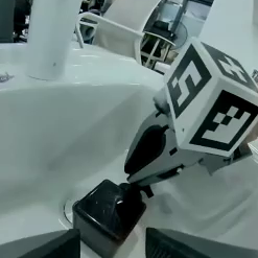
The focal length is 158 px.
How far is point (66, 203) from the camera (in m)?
0.240
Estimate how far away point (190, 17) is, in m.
3.705
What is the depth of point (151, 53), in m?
2.181
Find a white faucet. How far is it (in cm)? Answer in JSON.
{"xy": [49, 27], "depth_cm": 14.0}
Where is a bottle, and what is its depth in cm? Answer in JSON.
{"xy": [110, 212], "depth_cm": 18.8}
